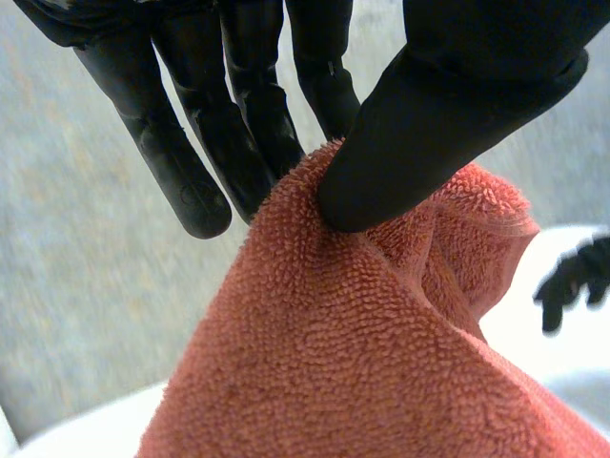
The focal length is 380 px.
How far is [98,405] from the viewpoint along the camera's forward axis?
69.2 cm

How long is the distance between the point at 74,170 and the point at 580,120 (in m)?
1.117

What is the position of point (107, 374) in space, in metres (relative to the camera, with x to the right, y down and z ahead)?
(-0.371, 0.266, 0.693)

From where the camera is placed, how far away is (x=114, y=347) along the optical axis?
0.693 m

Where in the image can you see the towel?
[381,325]

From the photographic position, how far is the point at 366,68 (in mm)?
769

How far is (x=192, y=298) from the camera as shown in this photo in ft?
2.360

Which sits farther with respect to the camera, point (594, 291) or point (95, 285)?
point (95, 285)

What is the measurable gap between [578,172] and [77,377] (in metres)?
1.186

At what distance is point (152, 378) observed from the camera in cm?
71.2

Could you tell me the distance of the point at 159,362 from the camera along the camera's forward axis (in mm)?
713

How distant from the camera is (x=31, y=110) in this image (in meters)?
0.637

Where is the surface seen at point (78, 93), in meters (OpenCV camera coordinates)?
(-0.399, -0.243, 0.652)

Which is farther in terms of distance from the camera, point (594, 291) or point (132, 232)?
point (132, 232)

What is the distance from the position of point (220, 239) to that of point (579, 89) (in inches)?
35.93

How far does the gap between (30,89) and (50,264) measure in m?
0.304

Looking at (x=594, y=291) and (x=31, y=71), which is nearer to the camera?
(x=594, y=291)

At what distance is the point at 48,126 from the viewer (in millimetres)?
644
